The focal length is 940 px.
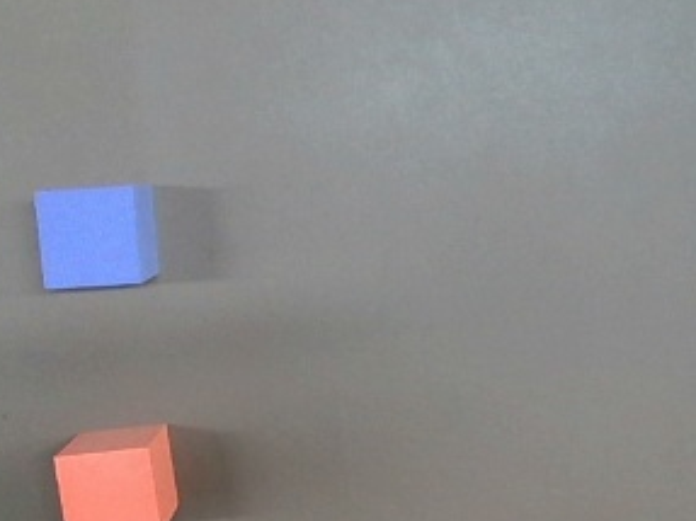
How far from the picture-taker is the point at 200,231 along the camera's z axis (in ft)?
2.10

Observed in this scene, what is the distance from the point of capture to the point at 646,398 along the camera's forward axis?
646mm

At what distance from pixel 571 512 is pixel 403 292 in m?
0.20

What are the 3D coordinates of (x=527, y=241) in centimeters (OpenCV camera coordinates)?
(12.1, -1.2, 63.7)

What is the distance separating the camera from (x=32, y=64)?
0.63 metres

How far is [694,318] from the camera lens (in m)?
0.64

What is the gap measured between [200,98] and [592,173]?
0.871ft

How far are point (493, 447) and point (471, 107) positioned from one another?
233 mm

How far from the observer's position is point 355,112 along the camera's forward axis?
0.63 meters

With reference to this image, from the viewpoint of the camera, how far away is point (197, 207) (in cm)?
63.7

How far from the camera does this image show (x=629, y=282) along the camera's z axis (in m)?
0.64

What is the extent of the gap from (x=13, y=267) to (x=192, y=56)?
187 millimetres

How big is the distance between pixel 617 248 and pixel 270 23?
27.5 centimetres

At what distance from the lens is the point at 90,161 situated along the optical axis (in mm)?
635

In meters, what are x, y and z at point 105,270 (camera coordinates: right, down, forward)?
(-0.149, 0.007, 0.580)

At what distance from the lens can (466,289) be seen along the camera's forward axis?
641mm

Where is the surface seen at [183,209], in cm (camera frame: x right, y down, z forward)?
(-11.1, -3.3, 63.7)

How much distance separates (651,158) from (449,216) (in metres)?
0.14
